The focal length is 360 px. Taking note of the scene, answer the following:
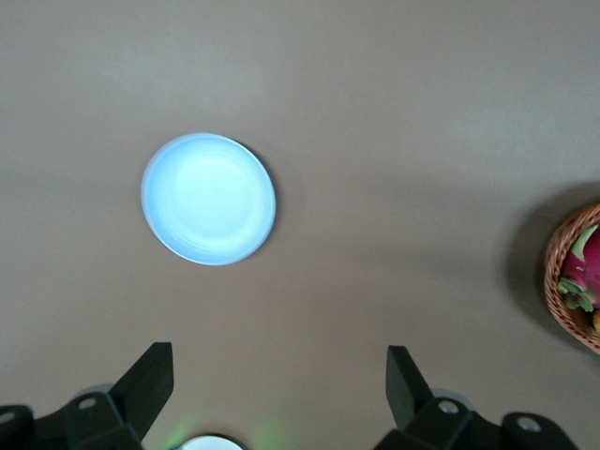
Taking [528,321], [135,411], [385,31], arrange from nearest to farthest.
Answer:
[135,411]
[385,31]
[528,321]

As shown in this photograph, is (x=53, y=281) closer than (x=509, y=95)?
No

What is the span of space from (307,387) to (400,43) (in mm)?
580

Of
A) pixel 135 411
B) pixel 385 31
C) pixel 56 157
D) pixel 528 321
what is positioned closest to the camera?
pixel 135 411

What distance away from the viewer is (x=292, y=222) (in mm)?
575

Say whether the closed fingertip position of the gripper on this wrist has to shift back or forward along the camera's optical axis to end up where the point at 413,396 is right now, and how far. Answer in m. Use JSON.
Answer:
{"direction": "back", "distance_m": 0.049}

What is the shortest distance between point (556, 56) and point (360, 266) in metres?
0.407

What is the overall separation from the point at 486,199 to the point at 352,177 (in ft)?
0.686

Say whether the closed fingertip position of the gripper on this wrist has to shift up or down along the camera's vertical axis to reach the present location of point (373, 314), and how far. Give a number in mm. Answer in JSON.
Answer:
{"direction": "down", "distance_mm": 82}

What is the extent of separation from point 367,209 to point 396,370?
44.4cm

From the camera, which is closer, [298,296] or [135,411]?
[135,411]

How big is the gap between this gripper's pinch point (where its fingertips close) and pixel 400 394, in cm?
5.8

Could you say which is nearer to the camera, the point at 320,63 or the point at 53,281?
the point at 320,63

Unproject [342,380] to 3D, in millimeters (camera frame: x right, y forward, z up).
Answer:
(71, 647, -270)

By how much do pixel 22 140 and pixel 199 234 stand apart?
1.007ft

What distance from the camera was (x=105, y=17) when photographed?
0.508m

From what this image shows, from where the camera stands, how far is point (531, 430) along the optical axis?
0.093 meters

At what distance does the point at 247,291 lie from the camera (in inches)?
23.95

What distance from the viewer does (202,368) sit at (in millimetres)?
651

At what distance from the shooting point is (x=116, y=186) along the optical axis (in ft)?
1.871

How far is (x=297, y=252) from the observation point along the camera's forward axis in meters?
0.588

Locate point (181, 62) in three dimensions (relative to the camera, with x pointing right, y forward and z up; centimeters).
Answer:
(-17.5, 52.0, 24.0)

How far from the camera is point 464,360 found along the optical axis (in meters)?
0.628

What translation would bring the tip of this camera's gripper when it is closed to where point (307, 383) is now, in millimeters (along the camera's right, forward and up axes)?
(18, 487, -216)

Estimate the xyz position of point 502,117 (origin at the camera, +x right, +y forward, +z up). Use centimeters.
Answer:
(28.9, 52.4, 16.2)

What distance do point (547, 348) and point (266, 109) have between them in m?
0.613

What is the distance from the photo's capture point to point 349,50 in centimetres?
50.8
